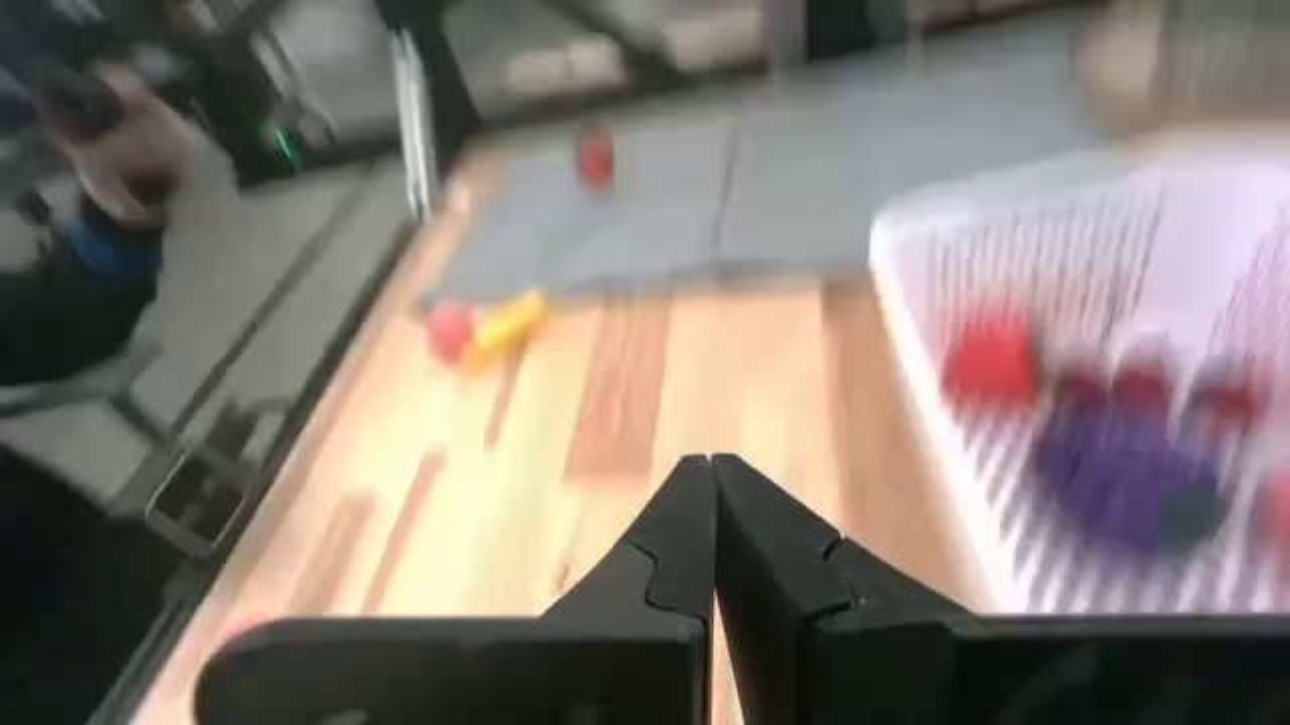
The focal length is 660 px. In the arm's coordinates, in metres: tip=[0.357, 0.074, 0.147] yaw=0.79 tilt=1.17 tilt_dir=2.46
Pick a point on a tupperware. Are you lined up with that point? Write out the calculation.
Tupperware: pixel (1129, 343)
Spot straight below the gripper: below the picture
Offset right in the picture: about 0.177 m
Offset up in the picture: about 0.151 m
Picture right, in the arm's axes = (cos(yaw), sin(yaw)) = (cos(0.79), sin(0.79)) = (0.704, 0.710)
Picture up, in the arm's axes = (-sin(yaw), cos(yaw)) = (-0.710, 0.704)
Move = offset right * picture right + offset up * picture up = 0.177 * (0.704, 0.710) + 0.151 * (-0.710, 0.704) = (0.017, 0.232) m
Goal = tip + move = (0.357, 0.074) + (0.017, 0.232) = (0.374, 0.306) m
Length of the move = sqrt(0.017^2 + 0.232^2) = 0.233 m
Lined up (within 0.02 m)? 0.233 >= 0.02, so no
